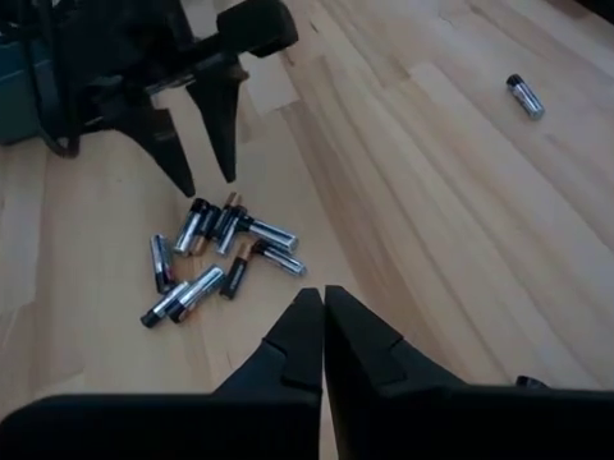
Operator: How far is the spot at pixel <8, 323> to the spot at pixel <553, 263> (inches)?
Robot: 15.8 inches
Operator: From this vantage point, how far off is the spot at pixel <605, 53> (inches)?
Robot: 13.5 inches
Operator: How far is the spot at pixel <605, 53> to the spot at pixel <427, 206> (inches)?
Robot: 7.7 inches
